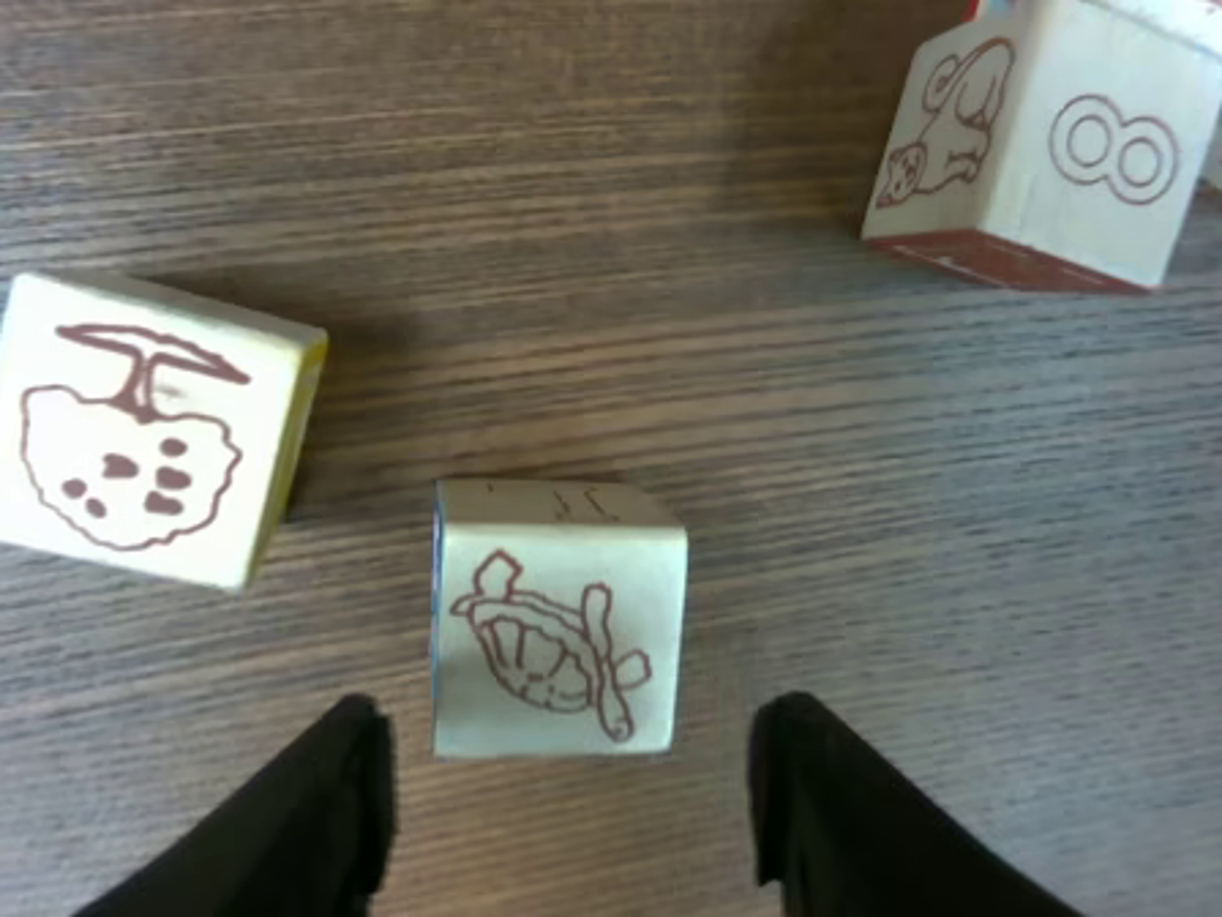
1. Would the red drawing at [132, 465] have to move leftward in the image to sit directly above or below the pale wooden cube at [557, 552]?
no
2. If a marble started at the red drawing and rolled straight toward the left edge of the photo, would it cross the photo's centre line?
no
